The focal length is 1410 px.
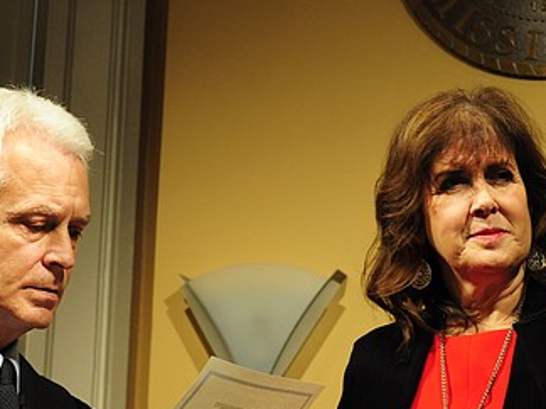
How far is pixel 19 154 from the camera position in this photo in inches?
96.1

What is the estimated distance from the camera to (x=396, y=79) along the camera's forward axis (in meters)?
4.25

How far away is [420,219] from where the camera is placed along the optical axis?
9.22 ft

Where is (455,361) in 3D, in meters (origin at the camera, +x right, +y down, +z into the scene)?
(0.34, 0.29, 2.62)

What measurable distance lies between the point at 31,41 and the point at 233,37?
0.70m

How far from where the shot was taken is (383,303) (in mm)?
2816

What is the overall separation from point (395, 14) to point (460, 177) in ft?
5.35

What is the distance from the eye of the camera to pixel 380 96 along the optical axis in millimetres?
4256

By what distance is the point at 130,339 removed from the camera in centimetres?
429

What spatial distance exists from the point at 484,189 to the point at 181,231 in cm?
178

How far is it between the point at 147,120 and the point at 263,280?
684 mm

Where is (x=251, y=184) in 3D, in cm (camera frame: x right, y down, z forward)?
(-6, -6, 432)

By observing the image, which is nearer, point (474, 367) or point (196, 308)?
point (474, 367)

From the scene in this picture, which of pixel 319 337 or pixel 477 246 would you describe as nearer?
pixel 477 246

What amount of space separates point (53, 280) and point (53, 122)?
293mm

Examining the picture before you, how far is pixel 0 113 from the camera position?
98.0 inches

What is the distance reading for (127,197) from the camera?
4.37 metres

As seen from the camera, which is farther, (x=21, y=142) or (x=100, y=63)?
(x=100, y=63)

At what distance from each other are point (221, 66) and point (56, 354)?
1.02m

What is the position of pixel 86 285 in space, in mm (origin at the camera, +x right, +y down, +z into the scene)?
(-560, 244, 4303)

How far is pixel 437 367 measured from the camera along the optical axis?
264 cm
